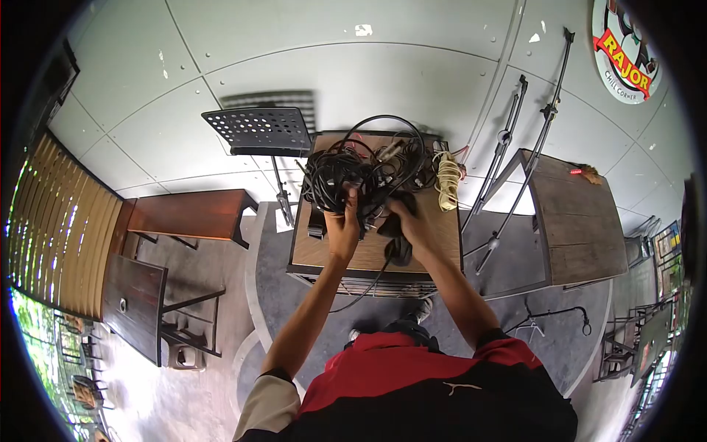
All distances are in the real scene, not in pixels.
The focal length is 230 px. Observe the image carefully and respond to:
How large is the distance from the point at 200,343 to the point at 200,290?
0.519 metres

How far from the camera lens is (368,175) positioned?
0.395 metres

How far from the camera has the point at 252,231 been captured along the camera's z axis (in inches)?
65.05

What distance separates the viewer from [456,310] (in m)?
0.354

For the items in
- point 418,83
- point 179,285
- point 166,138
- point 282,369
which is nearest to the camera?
point 282,369

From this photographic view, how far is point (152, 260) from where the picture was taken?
5.263 feet

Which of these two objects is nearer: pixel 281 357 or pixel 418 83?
pixel 281 357

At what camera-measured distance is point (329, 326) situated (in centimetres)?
131.3

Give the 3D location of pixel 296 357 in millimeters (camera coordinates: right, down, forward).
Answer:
(-93, 207, 319)

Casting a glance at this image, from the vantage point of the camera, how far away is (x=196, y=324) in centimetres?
161.1

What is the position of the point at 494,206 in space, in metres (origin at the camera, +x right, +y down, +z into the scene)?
(0.975, -0.167, 1.344)

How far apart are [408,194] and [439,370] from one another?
29.4cm

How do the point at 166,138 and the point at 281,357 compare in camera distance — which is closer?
the point at 281,357

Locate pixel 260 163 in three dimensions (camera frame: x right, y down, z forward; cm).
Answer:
(-56.5, -40.7, 125.0)

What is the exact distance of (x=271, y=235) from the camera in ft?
5.330

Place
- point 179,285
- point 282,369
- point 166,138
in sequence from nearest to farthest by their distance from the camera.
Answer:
1. point 282,369
2. point 166,138
3. point 179,285

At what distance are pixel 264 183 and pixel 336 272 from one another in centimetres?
128.3

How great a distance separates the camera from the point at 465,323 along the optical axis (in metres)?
0.348

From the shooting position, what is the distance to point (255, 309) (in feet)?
4.553

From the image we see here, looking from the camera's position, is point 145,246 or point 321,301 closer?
point 321,301

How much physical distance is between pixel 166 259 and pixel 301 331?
235.5 centimetres

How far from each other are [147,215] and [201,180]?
0.878 m

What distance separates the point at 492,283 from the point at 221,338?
2157 mm
